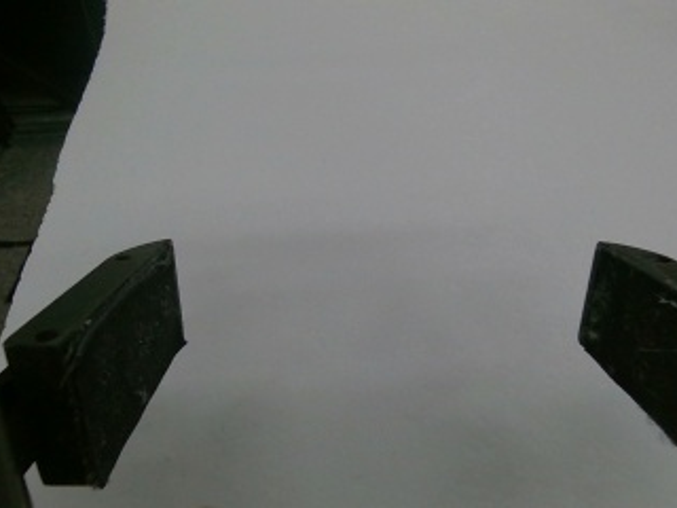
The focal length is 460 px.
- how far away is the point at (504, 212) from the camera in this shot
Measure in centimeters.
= 16.5
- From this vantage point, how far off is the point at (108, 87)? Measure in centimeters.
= 19.9
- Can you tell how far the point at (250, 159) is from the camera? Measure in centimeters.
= 17.5
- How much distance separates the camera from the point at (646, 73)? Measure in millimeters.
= 231
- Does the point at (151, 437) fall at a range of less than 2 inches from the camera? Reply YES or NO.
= NO.
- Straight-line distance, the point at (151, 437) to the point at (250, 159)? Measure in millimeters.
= 102
